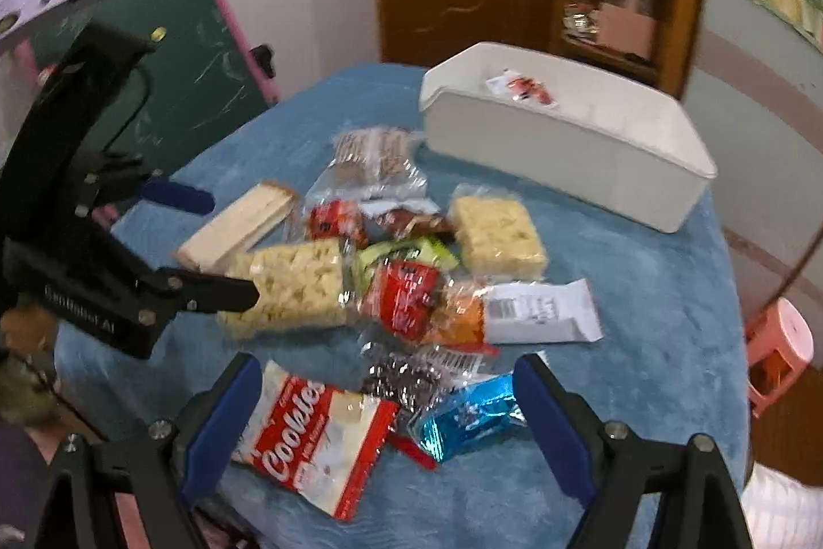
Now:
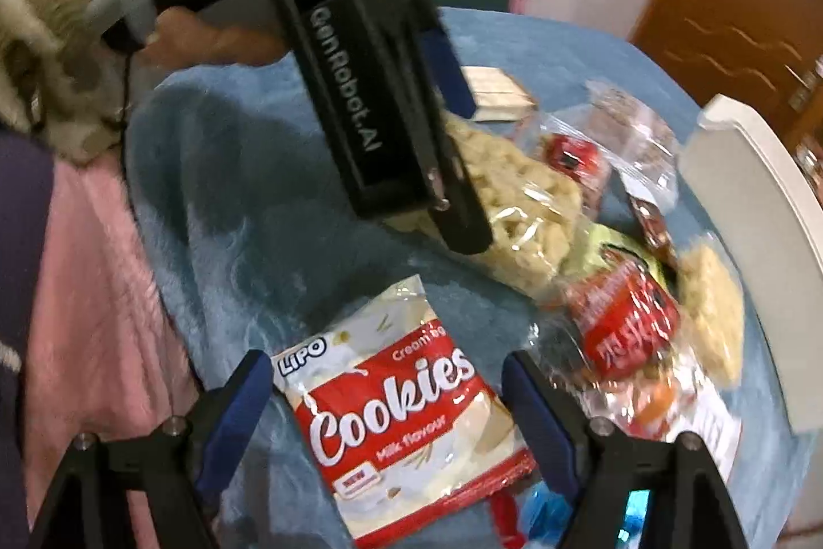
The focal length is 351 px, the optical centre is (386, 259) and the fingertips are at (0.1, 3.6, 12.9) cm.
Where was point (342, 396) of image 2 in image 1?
[269, 439]
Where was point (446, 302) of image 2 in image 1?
[297, 361]
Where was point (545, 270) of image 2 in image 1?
[332, 305]
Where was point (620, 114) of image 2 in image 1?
[350, 158]
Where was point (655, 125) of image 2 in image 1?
[384, 141]
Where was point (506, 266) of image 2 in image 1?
[310, 318]
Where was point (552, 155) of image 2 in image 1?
[314, 228]
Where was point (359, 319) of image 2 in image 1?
[259, 401]
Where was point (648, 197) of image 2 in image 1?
[389, 207]
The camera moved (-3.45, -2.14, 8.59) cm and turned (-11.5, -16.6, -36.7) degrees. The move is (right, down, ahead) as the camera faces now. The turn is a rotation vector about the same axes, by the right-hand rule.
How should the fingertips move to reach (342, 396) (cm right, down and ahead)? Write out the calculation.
In image 1: (269, 439)
Lens distortion: large, but it mostly cancels out here
With the camera's turn undone = (269, 439) rotated by (11.5, 16.6, 36.7) degrees = (320, 291)
Shift in y = 291 - 396 = -105 px
Pixels from centre = 291 - 259 = 32 px
Depth = (focal length * move down - pixels from centre * move ahead) / shift = (351 * (-2.14) - 32 * 8.59) / (-105) = (-751.14 - 274.88) / (-105) = -1026.02 / (-105) = 9.8 cm
Right of the camera: about -1.3 cm
Down from the camera: about 4.1 cm
Offset = (right, down, depth) - fingertips = (-1.3, 4.1, 9.8) - (0.1, 3.6, 12.9) = (-1.4, 0.5, -3.1) cm
Between the fingers? maybe
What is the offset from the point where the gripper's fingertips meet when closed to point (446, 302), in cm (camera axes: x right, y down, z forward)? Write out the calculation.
In image 1: (297, 361)
Lens distortion: too large to triangulate
Depth: about 14.5 cm
Right of the camera = (x - centre x) * depth / focal length = (446 - 386) * 14.5 / 351 = 2.5 cm
Down from the camera = (y - centre y) * depth / focal length = (302 - 259) * 14.5 / 351 = 1.8 cm
Offset = (right, down, depth) - fingertips = (2.5, 1.8, 14.5) - (0.1, 3.6, 12.9) = (2.4, -1.8, 1.6) cm
Between the fingers? no
